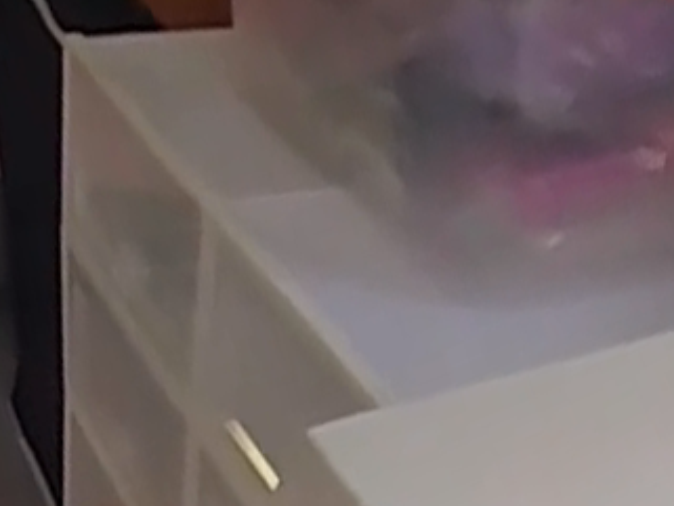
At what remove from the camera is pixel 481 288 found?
2.024ft

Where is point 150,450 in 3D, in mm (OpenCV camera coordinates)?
(-108, 114, 823)

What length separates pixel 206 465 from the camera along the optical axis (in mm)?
737

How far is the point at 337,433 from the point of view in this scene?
0.472 meters

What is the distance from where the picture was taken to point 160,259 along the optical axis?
0.741 metres

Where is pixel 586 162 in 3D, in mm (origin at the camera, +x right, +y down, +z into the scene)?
(108, -39, 604)

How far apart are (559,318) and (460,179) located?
0.250ft

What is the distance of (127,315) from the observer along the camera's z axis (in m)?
0.799

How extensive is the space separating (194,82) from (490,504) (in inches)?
16.59

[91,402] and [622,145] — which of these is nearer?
[622,145]

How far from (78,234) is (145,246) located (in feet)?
0.348

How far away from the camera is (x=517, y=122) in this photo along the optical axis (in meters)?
0.603

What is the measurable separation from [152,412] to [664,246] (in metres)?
0.311

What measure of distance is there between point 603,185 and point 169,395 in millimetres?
278

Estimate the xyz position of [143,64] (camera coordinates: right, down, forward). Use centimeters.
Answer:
(-11.2, -11.0, 82.7)

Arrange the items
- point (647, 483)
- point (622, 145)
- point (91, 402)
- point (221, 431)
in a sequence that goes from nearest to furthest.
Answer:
point (647, 483)
point (622, 145)
point (221, 431)
point (91, 402)

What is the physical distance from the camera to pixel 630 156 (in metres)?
0.612

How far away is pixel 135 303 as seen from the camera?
0.787 meters

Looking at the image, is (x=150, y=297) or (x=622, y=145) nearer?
(x=622, y=145)

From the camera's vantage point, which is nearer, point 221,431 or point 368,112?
point 368,112

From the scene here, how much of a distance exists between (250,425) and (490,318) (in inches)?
5.15

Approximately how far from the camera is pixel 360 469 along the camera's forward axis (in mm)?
469

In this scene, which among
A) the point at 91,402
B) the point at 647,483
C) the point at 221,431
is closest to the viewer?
the point at 647,483
